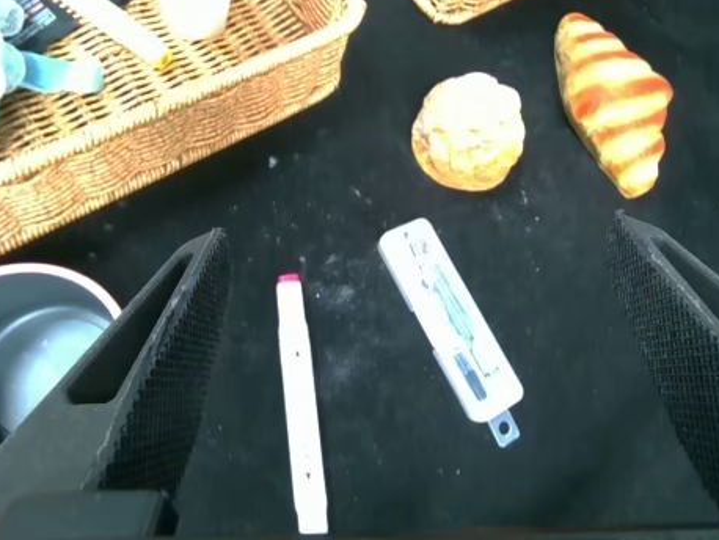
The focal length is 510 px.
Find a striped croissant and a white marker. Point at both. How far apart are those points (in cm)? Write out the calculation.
Striped croissant: pixel (614, 93), depth ≈ 36.5 cm
White marker: pixel (294, 333), depth ≈ 27.7 cm
Gap in the image plane ≈ 27.0 cm
Depth gap = 36.5 - 27.7 = 8.8 cm
Distance = √(gap in the image plane² + depth gap²) = √(27.0² + 8.8²) = 28.4 cm
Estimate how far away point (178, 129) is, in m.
0.270
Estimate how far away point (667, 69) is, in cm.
44.9
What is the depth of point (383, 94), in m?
0.362
